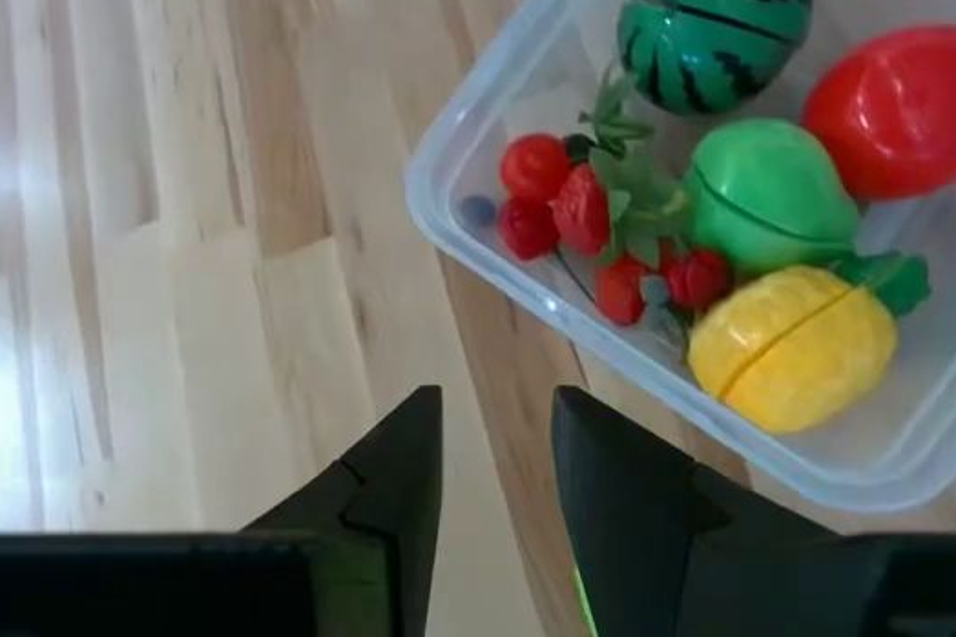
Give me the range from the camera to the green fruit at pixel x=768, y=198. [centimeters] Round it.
about 18 centimeters
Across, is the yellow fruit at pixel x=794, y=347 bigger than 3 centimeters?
yes
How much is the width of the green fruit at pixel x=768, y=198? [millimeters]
about 45 millimeters
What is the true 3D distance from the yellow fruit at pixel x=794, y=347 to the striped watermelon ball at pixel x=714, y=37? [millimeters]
about 101 millimeters
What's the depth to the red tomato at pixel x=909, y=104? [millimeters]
about 175 millimeters
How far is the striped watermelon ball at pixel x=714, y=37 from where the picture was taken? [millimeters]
about 187 millimeters
